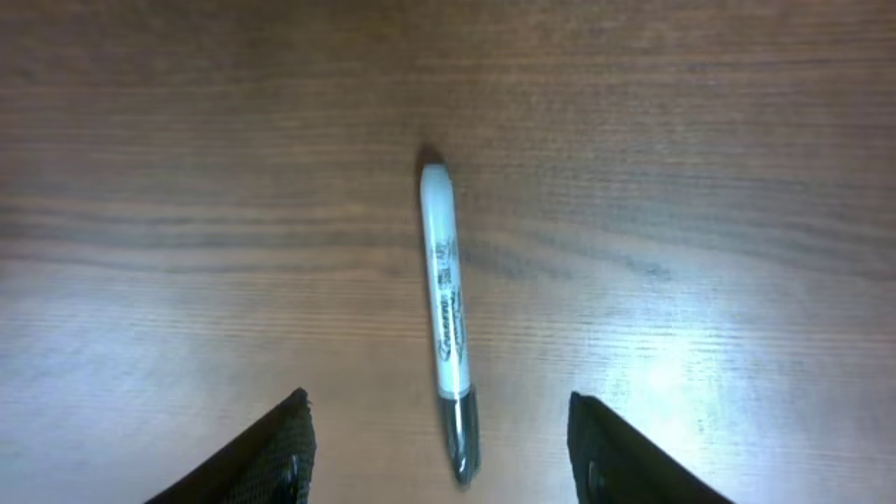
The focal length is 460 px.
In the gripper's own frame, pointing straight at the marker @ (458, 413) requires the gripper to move down.
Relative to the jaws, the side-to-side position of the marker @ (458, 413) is 5mm to the right.
